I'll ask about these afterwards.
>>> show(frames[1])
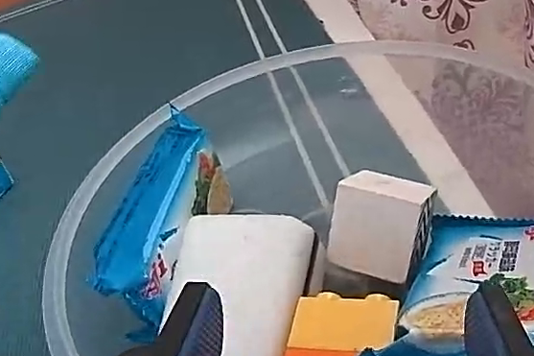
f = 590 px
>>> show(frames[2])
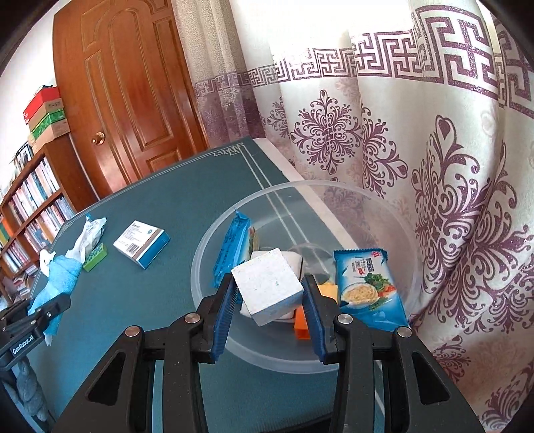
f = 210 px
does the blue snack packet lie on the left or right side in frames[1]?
left

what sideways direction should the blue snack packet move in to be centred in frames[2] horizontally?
left

